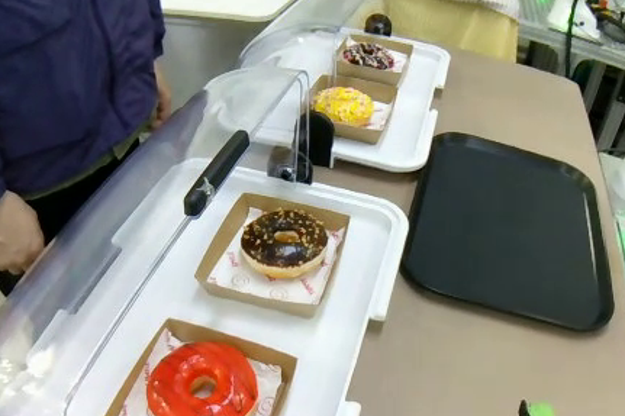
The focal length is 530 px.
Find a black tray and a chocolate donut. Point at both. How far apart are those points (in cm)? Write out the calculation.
Black tray: pixel (505, 239), depth ≈ 64.2 cm
Chocolate donut: pixel (373, 55), depth ≈ 90.7 cm
Difference across the image ≈ 37.9 cm
Depth difference = 90.7 - 64.2 = 26.5 cm
Distance = √(difference across the image² + depth difference²) = √(37.9² + 26.5²) = 46.2 cm
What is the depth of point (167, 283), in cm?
53.7
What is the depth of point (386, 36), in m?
0.997
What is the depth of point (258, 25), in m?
1.149
